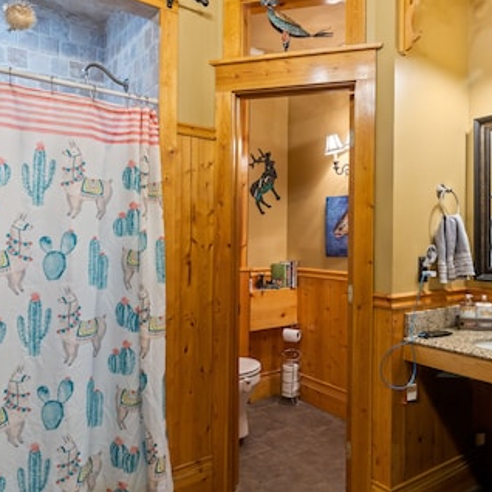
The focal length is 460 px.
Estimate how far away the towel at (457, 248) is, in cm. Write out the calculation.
Edges: (444, 214), (455, 280)
Physical size ≈ 34.2 cm
Apparent size = √((455 − 444)² + (280 − 214)²) = 67 px
Depth = focal length × physical size ÷ apparent size = 460 × 34.2 ÷ 67 = 234.8 cm
